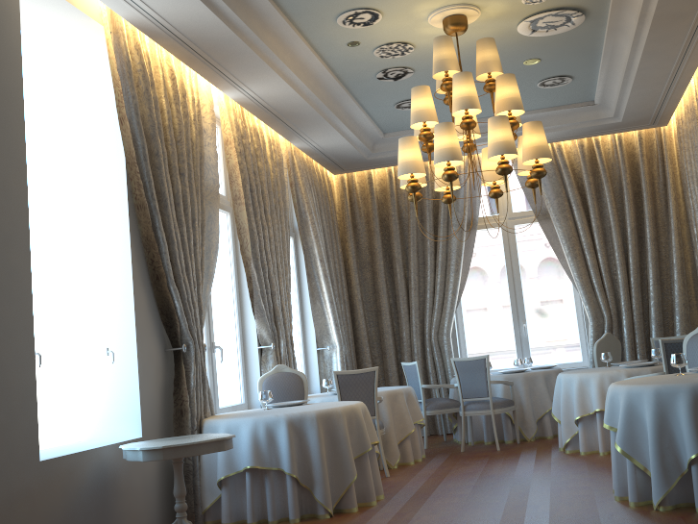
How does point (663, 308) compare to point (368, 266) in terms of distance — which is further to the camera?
point (368, 266)

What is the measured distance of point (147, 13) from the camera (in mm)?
6710

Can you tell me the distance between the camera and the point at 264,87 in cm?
877

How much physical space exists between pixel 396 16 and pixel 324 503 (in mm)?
4382

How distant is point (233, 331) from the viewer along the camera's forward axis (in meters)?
9.62

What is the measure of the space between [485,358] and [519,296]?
9.75ft

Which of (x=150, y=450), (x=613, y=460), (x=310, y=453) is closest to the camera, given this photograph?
(x=150, y=450)

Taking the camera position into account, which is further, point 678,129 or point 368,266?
point 368,266

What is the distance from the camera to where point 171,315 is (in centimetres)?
720

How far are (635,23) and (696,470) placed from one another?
4554mm

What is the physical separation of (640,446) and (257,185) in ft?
17.3

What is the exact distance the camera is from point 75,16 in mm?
6637

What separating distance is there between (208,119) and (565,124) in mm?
5387

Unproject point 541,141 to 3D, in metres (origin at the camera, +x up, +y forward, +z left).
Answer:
(1.05, 7.44, -1.69)

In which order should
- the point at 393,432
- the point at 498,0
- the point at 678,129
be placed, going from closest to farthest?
the point at 498,0
the point at 393,432
the point at 678,129

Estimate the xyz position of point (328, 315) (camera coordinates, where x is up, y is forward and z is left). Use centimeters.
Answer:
(-73, 1165, 27)

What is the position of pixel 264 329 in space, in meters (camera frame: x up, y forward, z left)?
(-0.74, 9.46, 0.94)

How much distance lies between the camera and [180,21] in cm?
692

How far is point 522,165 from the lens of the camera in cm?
791

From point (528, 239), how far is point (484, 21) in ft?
37.6

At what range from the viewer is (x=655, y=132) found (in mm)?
12237

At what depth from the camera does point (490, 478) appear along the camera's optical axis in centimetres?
792

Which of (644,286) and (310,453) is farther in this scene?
(644,286)
